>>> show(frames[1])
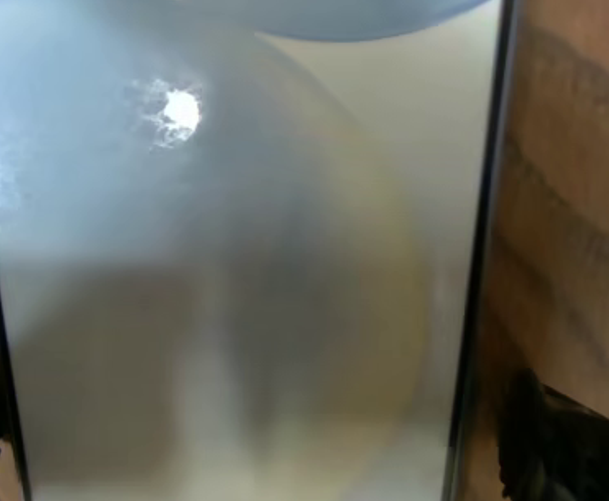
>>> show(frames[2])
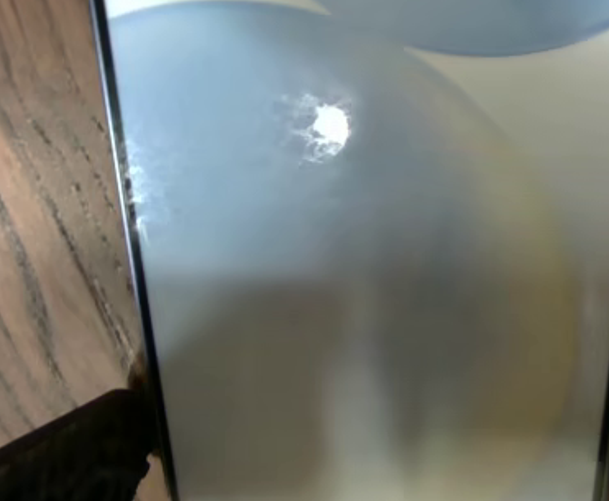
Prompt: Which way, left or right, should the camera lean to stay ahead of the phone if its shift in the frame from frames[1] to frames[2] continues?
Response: Right

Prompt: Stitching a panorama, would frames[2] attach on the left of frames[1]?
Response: Yes

